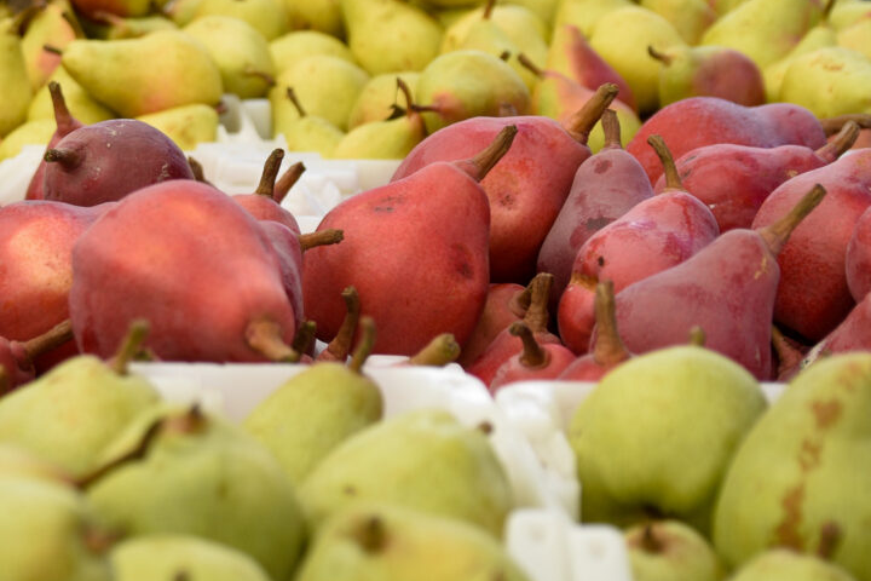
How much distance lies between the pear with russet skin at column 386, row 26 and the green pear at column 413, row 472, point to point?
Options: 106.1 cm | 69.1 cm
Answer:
69.1 cm
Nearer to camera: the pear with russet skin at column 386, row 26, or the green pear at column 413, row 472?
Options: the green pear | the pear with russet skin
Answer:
the green pear
